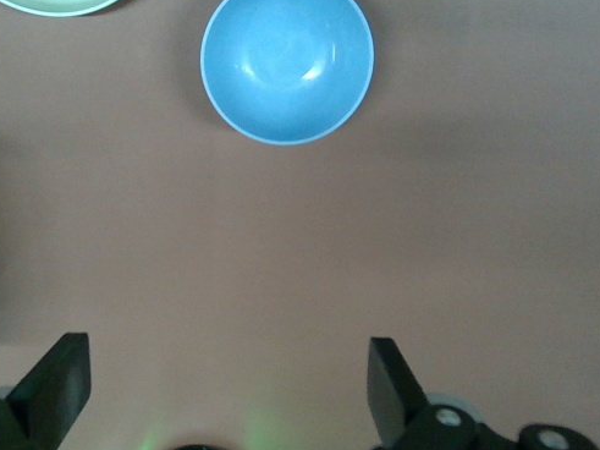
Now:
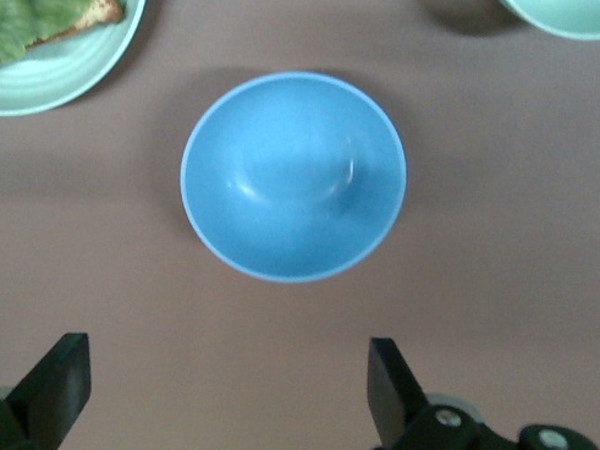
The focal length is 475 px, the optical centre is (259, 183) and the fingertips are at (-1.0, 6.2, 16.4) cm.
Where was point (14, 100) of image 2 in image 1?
[68, 6]
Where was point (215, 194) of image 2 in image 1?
[227, 74]
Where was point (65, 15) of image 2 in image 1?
out of view
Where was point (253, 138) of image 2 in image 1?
[255, 27]
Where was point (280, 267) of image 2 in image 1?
[280, 133]
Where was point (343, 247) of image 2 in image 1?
[328, 116]
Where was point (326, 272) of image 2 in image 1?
[314, 132]
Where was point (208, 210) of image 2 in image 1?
[222, 89]
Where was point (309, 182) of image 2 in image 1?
[300, 63]
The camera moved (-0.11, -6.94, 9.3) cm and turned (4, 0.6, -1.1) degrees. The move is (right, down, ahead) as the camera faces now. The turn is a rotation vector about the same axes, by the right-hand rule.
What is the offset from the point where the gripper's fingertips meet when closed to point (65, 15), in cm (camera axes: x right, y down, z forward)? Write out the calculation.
Match in image 1: out of view, so can't triangulate
Depth: about 27.4 cm
Right of the camera: about -11.3 cm
Down from the camera: about -9.8 cm
Offset = (right, down, depth) - fingertips = (-11.3, -9.8, 27.4) - (-1.0, 6.2, 16.4) = (-10.3, -16.0, 11.0) cm
Would the fingertips close on that exact spot? no
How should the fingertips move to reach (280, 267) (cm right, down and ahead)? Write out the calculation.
Match in image 1: (280, 133)
Lens distortion: small
Corrected for the turn = (280, 133) rotated by (-4, -0.6, 1.1) degrees = (276, 167)
Disparity in y = 167 - 267 = -100 px
Pixels from centre = 167 - 183 = -16 px
Depth = (focal length * move down - pixels from centre * move ahead) / disparity = (475 * (-6.94) - (-16) * 9.3) / (-100) = (-3296.5 - (-148.8)) / (-100) = -3147.7 / (-100) = 31.5 cm
Right of the camera = (x - centre x) * depth / focal length = (280 - 259) * 31.5 / 475 = 1.4 cm
Down from the camera = (y - centre y) * depth / focal length = (267 - 183) * 31.5 / 475 = 5.6 cm
Offset = (right, down, depth) - fingertips = (1.4, 5.6, 31.5) - (-1.0, 6.2, 16.4) = (2.4, -0.6, 15.1) cm
Would the fingertips close on that exact spot? no
